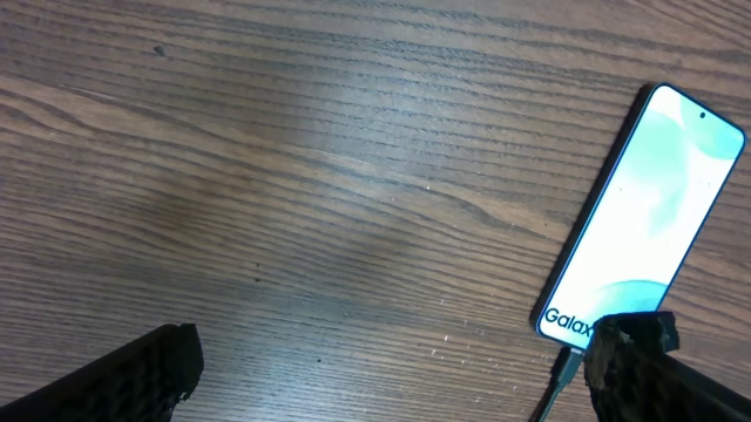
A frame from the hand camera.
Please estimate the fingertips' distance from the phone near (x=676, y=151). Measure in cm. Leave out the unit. 22
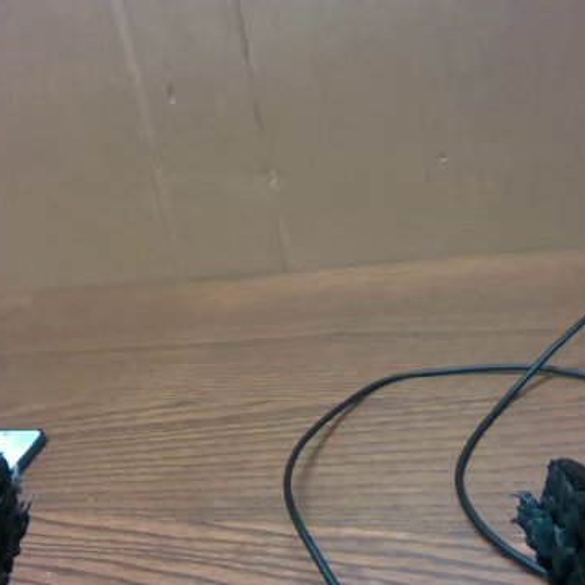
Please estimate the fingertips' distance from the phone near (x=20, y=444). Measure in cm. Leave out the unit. 40
